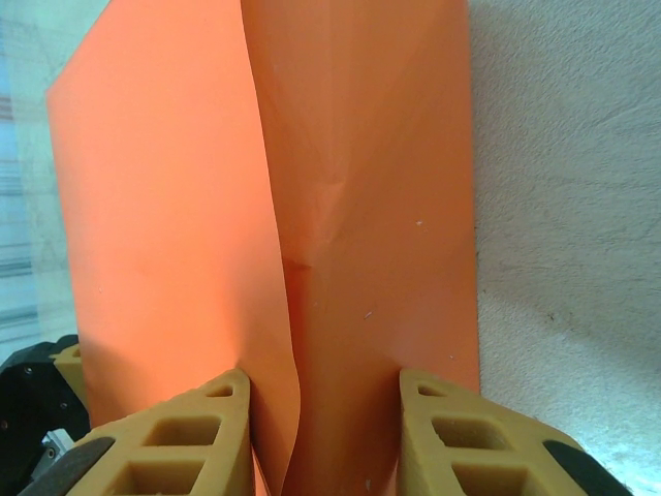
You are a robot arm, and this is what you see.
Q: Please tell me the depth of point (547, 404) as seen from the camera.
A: About 11.0 centimeters.
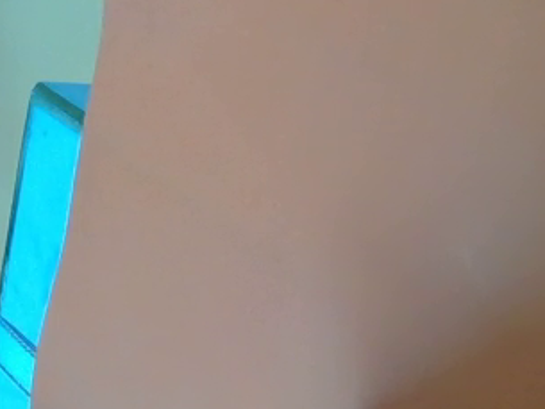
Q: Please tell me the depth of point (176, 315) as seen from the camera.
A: About 11.9 centimeters.
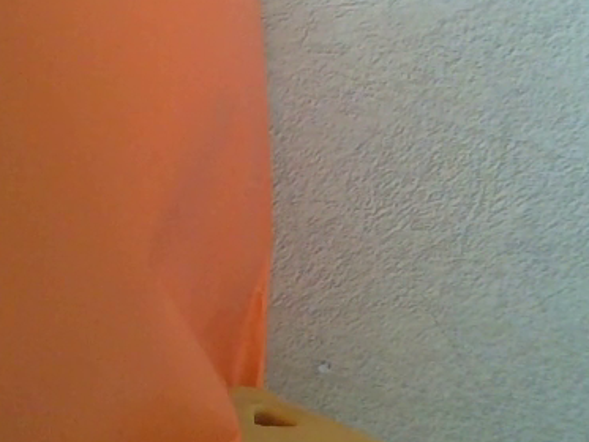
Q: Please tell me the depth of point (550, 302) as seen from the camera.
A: About 8.5 centimeters.
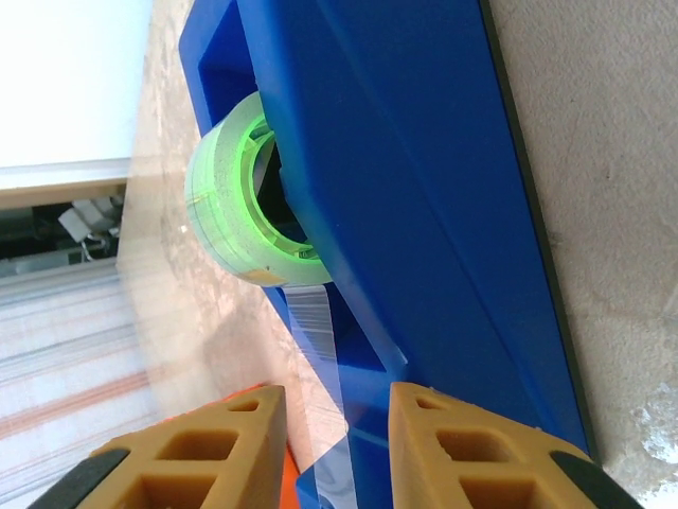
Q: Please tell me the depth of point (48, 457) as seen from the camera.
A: About 74.8 centimeters.
